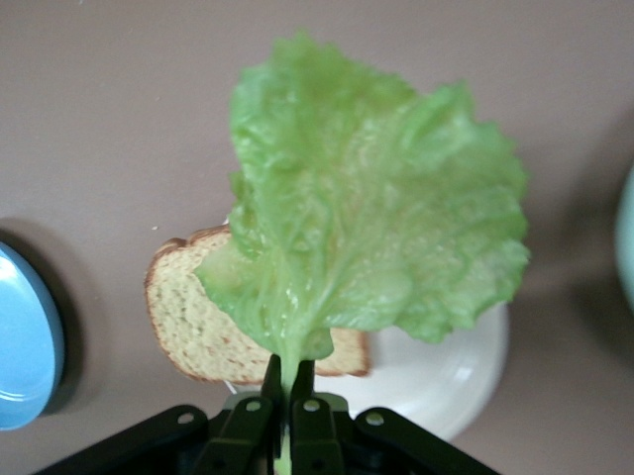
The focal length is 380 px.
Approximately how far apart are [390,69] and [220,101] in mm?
120

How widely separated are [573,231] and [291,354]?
0.600 feet

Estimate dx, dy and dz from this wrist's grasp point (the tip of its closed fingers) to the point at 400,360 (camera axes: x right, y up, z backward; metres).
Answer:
(0.065, -0.022, -0.095)

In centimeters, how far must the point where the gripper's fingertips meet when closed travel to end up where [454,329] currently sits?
12.5

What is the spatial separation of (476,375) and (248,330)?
16.2cm

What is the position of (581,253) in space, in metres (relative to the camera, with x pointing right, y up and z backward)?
(0.149, -0.008, -0.217)

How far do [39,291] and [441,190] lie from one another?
0.36m

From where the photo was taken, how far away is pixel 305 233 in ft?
0.41

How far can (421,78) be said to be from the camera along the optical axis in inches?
9.07

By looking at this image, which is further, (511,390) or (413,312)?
(511,390)

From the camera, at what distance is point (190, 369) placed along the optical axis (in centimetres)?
26.5

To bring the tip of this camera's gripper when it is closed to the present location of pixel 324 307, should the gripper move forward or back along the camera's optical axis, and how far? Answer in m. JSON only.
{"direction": "back", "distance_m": 0.038}

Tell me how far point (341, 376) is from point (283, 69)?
0.691 ft

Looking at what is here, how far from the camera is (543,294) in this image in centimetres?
22.8

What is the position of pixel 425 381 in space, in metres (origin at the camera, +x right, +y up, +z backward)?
(0.071, -0.095, -0.255)

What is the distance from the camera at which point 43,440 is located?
391mm

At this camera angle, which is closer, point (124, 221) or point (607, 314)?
point (607, 314)

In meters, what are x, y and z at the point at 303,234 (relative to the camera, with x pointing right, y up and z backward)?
(-0.005, 0.002, -0.126)

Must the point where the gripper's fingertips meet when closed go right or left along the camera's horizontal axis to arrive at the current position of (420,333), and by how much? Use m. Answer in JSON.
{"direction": "right", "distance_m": 0.045}

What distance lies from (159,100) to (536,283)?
0.29 m

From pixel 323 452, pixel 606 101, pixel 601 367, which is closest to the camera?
pixel 323 452

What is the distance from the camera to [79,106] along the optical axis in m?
0.31

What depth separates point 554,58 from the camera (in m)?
0.21

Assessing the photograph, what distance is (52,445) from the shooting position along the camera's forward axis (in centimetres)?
38.9

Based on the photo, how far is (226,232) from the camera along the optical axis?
22.8cm

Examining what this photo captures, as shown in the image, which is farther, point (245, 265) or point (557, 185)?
point (557, 185)

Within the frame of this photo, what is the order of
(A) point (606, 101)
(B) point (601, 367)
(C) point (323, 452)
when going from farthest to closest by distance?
(B) point (601, 367), (A) point (606, 101), (C) point (323, 452)
